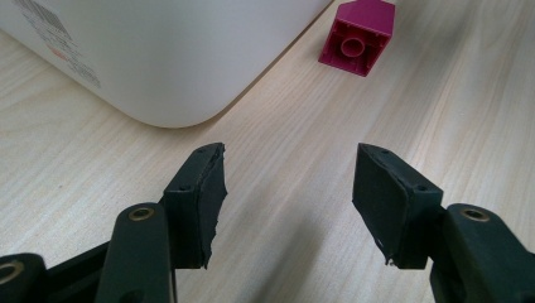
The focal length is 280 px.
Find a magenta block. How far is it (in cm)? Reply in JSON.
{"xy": [362, 24], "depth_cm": 14.4}
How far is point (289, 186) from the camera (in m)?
0.132
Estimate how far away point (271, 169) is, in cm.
13.4
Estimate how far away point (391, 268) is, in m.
0.119
